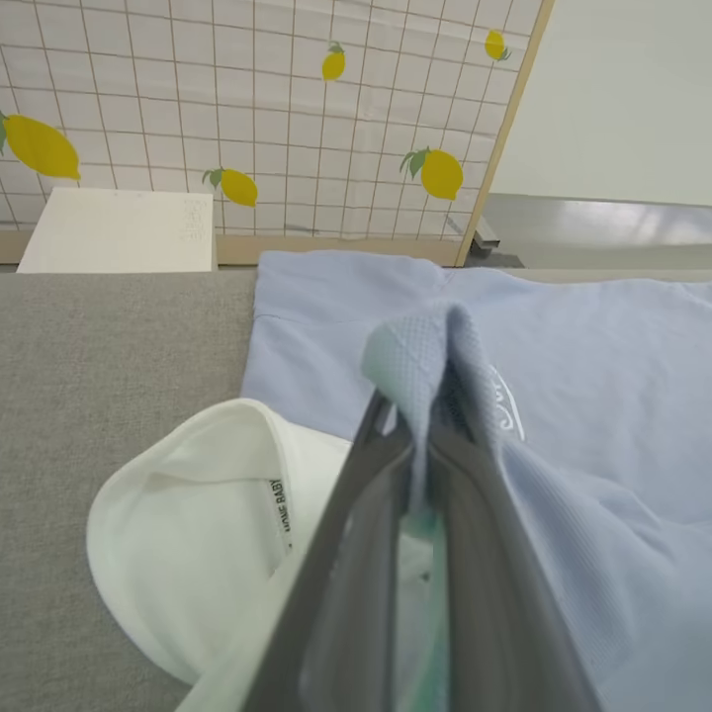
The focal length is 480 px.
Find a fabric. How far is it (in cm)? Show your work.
Location: (201, 512)
Edges: (133, 459), (274, 570)
Span in pixels = √((274 - 133)² + (570 - 459)²) = 179 px
Physical span ≈ 6.5 cm
Depth = focal length · physical span / span in pixels = 480 · 6.5 / 179 = 17.4 cm
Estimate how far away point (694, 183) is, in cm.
122.2
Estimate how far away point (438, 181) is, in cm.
83.3
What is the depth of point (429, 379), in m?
0.083
